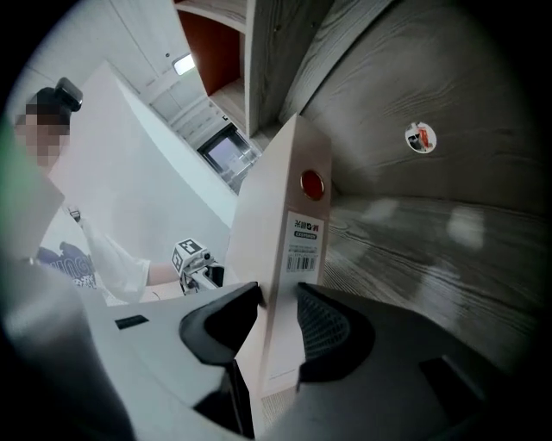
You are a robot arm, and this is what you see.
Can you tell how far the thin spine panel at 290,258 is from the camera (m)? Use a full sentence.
From where the picture was taken, the thin spine panel at 290,258 is about 0.095 m away.

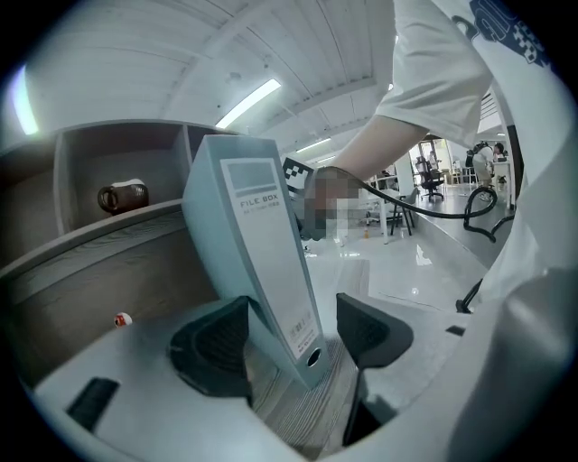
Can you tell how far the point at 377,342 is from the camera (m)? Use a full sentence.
From where the picture was taken, the point at 377,342 is about 0.043 m away.

